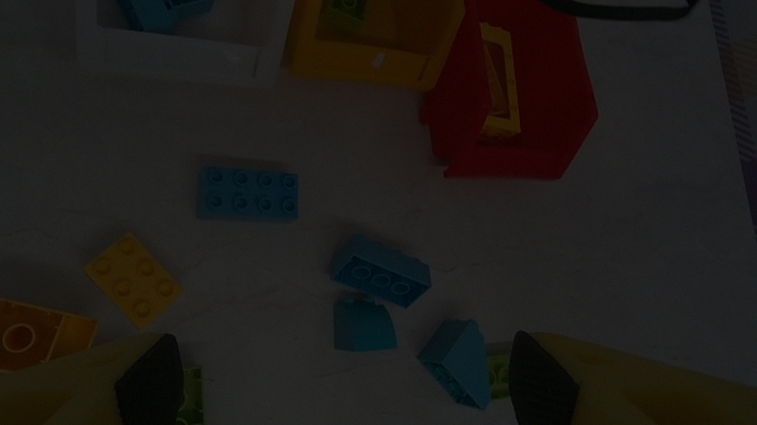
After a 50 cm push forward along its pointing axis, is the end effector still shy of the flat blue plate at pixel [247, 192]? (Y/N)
N.
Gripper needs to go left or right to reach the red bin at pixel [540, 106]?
Right.
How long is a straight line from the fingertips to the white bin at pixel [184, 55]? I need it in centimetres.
About 25.8 cm.
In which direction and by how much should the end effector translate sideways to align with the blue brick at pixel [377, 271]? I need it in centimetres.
Right 2.4 cm.
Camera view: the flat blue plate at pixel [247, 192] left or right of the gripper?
Left.
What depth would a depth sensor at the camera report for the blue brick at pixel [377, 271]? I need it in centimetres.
About 34.1 cm.
